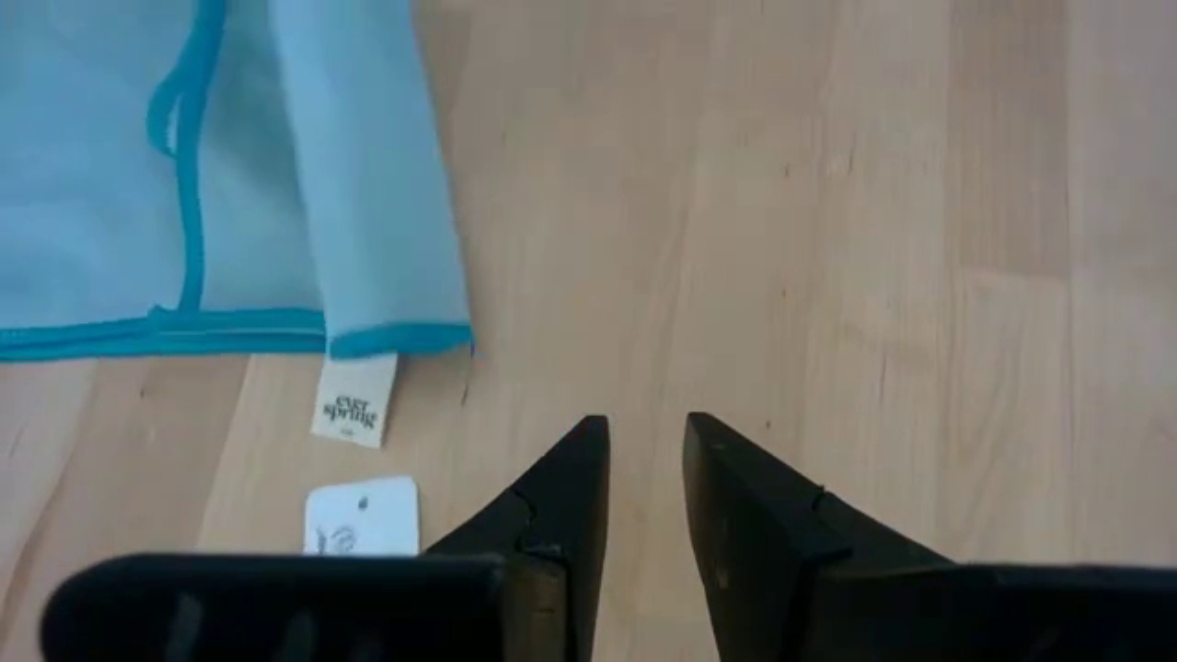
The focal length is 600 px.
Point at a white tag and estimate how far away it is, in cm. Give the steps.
Position in the image: (361, 513)
Edges: (306, 515), (416, 515)
Size in the image = 416 - 306 = 110 px
Real size ≈ 3.5 cm
Distance from the camera = focal length * real size / size in the image = 600 * 3.5 / 110 = 19.1 cm
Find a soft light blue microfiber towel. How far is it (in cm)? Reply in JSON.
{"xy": [227, 217], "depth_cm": 20.9}
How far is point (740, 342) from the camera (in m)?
0.205
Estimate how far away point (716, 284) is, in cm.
20.9
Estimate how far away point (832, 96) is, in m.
0.228
